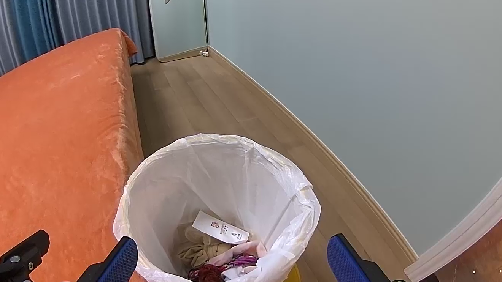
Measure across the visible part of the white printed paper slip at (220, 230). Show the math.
True span ≈ 10.8 cm
Opposite edges: (195, 219), (245, 242)
Span in the image = √((245 - 195)² + (242 - 219)²) = 55 px
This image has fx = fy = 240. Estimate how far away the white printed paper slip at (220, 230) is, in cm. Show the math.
Distance = focal length · true span / span in the image = 240 · 10.8 / 55 = 47.1 cm
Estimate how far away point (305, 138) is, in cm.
113.7
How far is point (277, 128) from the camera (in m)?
1.229
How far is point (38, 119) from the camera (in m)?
0.492
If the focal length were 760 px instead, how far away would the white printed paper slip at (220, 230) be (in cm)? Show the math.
Distance = focal length · true span / span in the image = 760 · 10.8 / 55 = 149.2 cm
